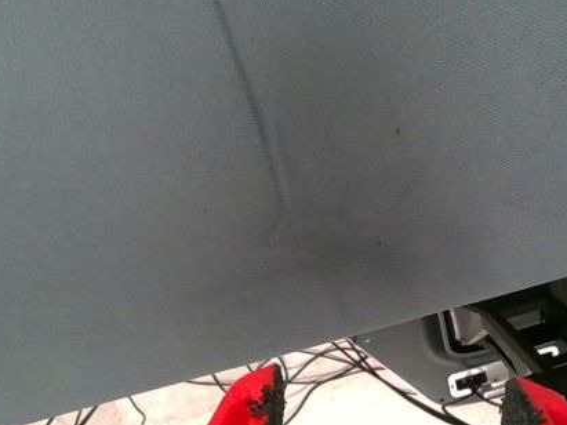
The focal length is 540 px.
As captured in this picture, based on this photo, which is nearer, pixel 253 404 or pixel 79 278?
pixel 253 404

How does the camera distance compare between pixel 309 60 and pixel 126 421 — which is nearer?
pixel 309 60

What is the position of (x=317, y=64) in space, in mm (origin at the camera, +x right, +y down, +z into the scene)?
(12, -50, 188)

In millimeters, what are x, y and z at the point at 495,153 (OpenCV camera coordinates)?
(81, -23, 201)

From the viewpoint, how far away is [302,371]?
4.341 feet

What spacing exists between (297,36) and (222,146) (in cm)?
4.6

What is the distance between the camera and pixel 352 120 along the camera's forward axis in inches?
7.69

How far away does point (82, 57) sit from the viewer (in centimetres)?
18.6

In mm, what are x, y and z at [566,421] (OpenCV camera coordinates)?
(43, 32, 75)

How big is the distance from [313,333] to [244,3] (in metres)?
0.131

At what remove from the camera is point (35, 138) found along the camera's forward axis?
0.645ft

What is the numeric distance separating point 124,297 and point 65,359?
4.1cm

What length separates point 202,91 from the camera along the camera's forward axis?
19.1 centimetres

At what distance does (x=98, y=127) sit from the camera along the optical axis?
19.5 cm

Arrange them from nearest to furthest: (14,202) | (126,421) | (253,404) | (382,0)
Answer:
(253,404)
(382,0)
(14,202)
(126,421)

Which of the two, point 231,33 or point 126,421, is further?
point 126,421

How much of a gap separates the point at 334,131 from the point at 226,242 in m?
0.060

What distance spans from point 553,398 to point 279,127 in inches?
5.41

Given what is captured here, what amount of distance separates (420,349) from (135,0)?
2.797 ft

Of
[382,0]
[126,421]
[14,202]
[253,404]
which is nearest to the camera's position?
[253,404]

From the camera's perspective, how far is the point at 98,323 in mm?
226

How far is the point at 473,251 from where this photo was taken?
21.6 cm

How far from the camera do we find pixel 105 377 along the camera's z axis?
0.236 metres
